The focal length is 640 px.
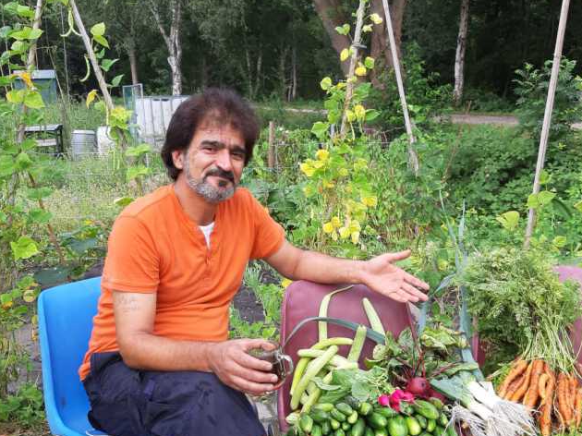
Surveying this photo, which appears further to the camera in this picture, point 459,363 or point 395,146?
point 395,146

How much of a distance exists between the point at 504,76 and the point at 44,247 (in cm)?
1974

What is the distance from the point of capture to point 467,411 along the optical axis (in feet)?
6.10

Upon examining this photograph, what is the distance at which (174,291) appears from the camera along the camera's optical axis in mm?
2102

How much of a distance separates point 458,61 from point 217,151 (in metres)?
17.7

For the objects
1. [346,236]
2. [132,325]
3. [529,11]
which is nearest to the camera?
[132,325]

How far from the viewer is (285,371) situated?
2.03 meters

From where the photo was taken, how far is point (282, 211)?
5977 millimetres

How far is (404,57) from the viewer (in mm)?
10570

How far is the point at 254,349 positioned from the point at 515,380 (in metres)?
0.85

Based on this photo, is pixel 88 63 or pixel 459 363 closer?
pixel 459 363

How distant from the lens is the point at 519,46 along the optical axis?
20.5 meters

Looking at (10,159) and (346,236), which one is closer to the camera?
(10,159)

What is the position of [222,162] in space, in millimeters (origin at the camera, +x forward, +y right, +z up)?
(2086, -218, 178)

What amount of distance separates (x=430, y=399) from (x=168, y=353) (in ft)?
2.68

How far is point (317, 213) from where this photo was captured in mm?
3854

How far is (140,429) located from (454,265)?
139cm

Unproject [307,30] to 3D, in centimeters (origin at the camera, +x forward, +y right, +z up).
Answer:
(3172, 83, 913)

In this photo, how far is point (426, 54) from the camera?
70.2ft

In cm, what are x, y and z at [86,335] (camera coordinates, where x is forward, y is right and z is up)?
(227, -71, -41)

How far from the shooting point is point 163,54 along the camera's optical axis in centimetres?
3291

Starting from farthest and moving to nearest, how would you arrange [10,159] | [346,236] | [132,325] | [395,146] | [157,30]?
[157,30] > [395,146] > [346,236] > [10,159] > [132,325]

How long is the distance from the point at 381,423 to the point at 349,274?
0.60 meters
